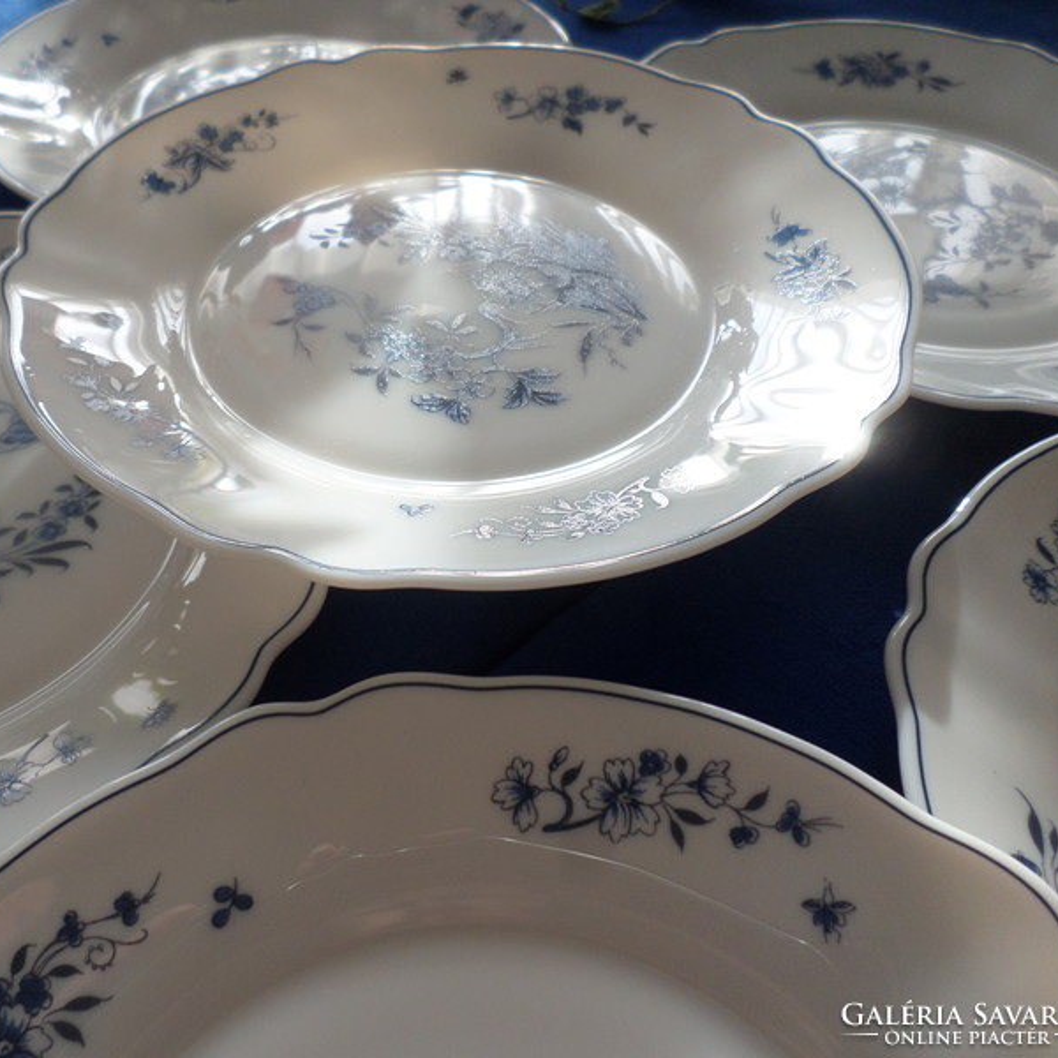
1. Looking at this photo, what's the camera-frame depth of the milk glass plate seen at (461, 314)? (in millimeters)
423 mm
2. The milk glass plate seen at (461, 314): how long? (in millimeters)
240 mm
